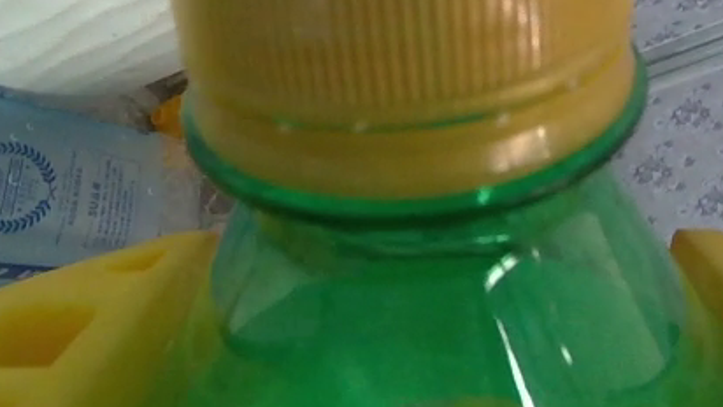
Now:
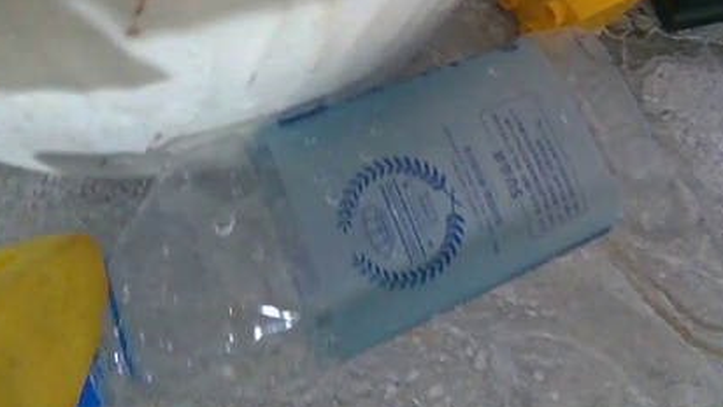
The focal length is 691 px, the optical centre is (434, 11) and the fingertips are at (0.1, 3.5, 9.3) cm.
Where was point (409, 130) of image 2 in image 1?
[50, 138]
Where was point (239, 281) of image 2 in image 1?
out of view
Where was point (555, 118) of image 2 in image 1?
[144, 186]
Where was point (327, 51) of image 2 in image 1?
[47, 55]
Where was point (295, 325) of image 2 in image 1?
out of view
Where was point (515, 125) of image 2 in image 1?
[117, 174]
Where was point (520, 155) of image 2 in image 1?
[109, 192]
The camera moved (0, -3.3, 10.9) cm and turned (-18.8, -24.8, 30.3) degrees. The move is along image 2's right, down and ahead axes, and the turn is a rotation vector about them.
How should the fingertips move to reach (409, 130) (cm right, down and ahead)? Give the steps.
In image 1: (50, 138)
Lens distortion: small
Corrected for the turn = (50, 138) rotated by (18.8, 24.8, -30.3) degrees = (421, -6)
Disparity in y = -6 - 130 = -136 px
Pixels from centre = -6 - 11 = -17 px
Depth = (focal length * move down - pixels from centre * move ahead) / disparity = (691 * (-3.3) - (-17) * 10.9) / (-136) = (-2280.3 - (-185.3)) / (-136) = -2095 / (-136) = 15.4 cm
Right of the camera = (x - centre x) * depth / focal length = (409 - 434) * 15.4 / 691 = -0.6 cm
Down from the camera = (y - centre y) * depth / focal length = (130 - 11) * 15.4 / 691 = 2.7 cm
From the fingertips = (right, down, depth) - fingertips = (-0.6, 2.7, 15.4) - (0.1, 3.5, 9.3) = (-0.7, -0.8, 6.1) cm
Between the fingers? no
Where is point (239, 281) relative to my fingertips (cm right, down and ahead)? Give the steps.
In image 1: out of view, so can't triangulate
Estimated depth ≈ 14.0 cm
Right of the camera = (x - centre x) * depth / focal length = (239 - 434) * 14.0 / 691 = -4.0 cm
Down from the camera = (y - centre y) * depth / focal length = (281 - 11) * 14.0 / 691 = 5.5 cm
From the fingertips = (right, down, depth) - fingertips = (-4.0, 5.5, 14.0) - (0.1, 3.5, 9.3) = (-4.1, 2.0, 4.7) cm
Between the fingers? no
